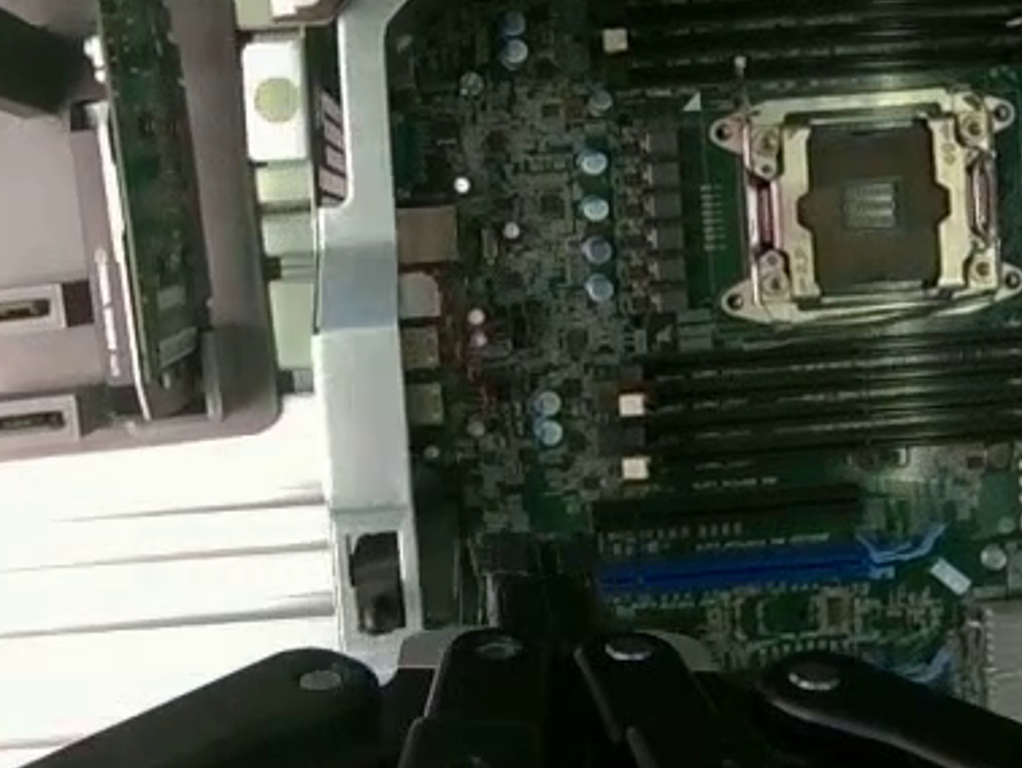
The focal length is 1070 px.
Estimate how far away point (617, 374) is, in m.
0.353
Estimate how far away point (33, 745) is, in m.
0.372
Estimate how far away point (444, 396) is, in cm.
35.2
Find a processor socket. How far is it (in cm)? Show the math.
Position in the image: (871, 187)
Edges: (746, 214), (995, 198)
Size in pixels = √((995 - 746)² + (214 - 198)²) = 250 px
Actual size ≈ 8.4 cm
Depth = focal length · actual size / size in pixels = 1070 · 8.4 / 250 = 36.0 cm
